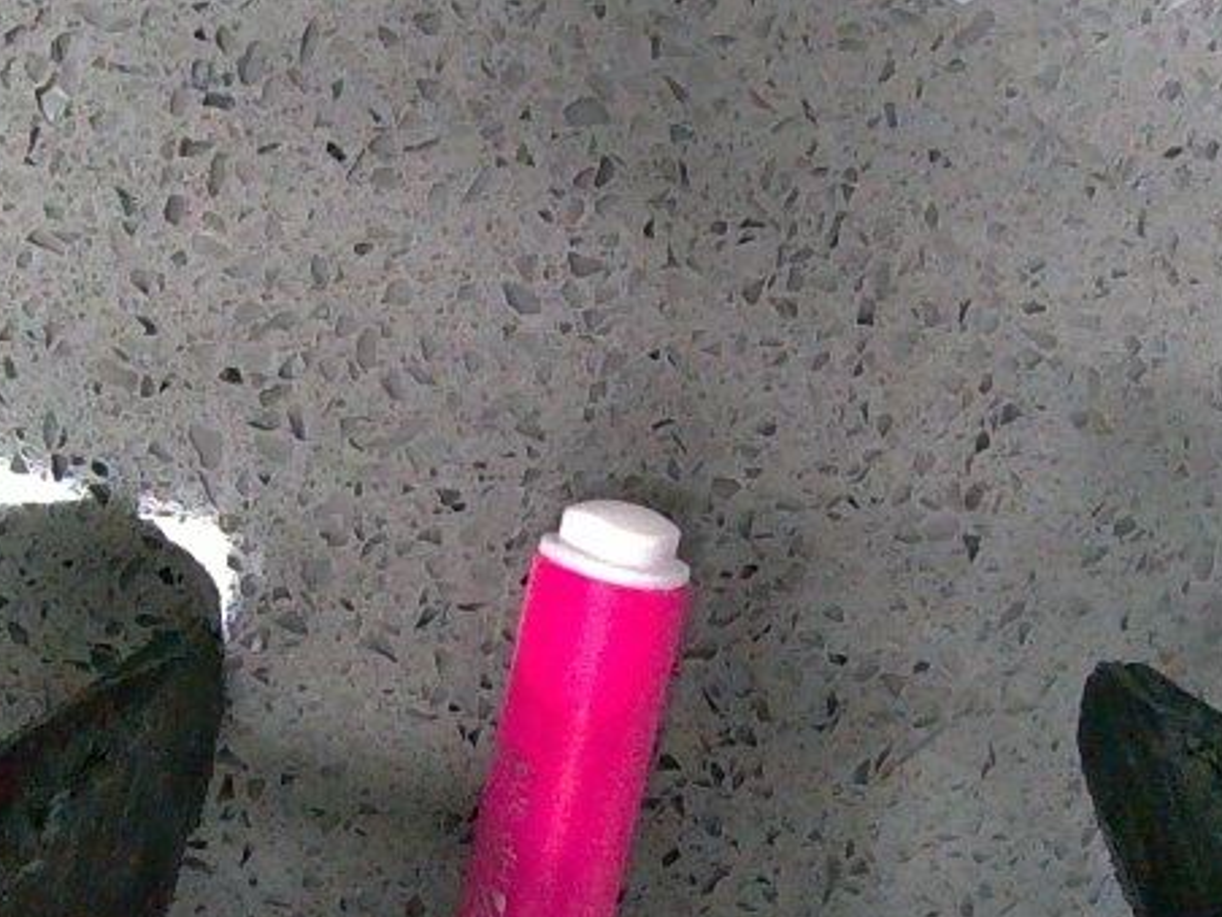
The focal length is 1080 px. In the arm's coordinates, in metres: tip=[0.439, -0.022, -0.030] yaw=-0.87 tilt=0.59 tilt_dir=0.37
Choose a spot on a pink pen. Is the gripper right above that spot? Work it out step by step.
Pink pen: pixel (606, 596)
Spot straight below the gripper: (646, 682)
Offset right in the image ≈ -0.005 m
Offset up in the image ≈ 0.008 m
Image right, in the arm's axes = (cos(yaw), sin(yaw)) = (cos(-0.87), sin(-0.87)) = (0.645, -0.764)
Image up, in the arm's axes = (-sin(yaw), cos(yaw)) = (0.764, 0.645)
Move = offset right * image right + offset up * image up = -0.005 * (0.645, -0.764) + 0.008 * (0.764, 0.645) = (0.003, 0.009) m
Target = tip + move = (0.439, -0.022) + (0.003, 0.009) = (0.442, -0.013) m
Length of the move = sqrt(0.003^2 + 0.009^2) = 0.009 m
Lined up (within 0.02 m)? 0.009 < 0.02, so yes
